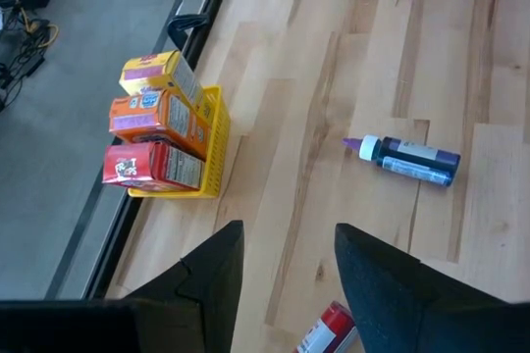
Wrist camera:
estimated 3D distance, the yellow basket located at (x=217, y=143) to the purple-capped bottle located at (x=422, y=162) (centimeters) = 23.8
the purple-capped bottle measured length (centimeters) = 11.7
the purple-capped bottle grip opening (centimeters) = 3.3
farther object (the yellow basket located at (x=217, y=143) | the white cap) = yellow basket
